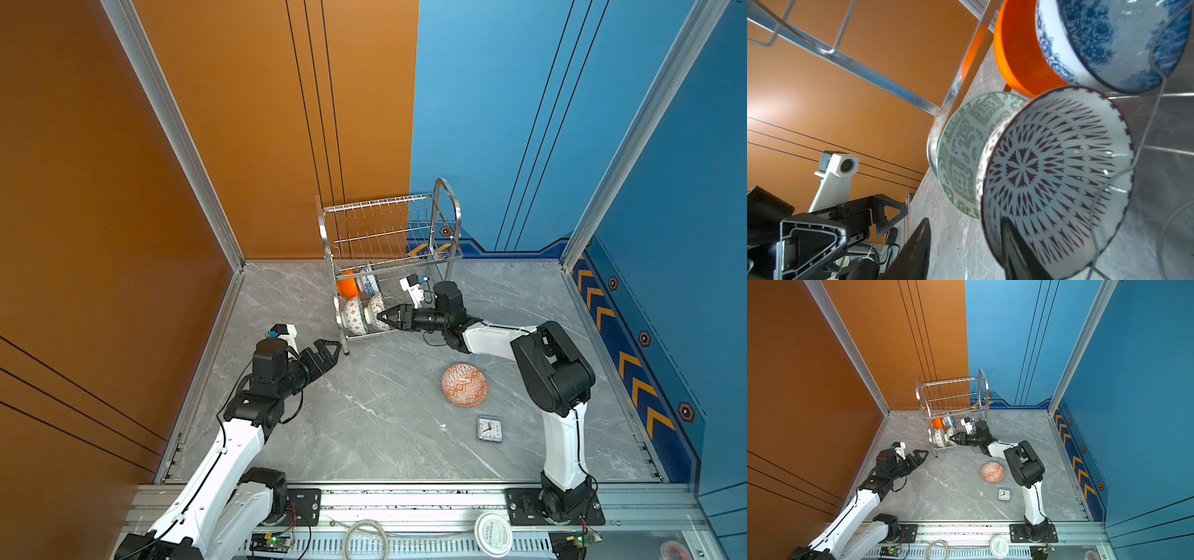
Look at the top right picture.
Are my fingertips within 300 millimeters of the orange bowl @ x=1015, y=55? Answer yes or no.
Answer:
Yes.
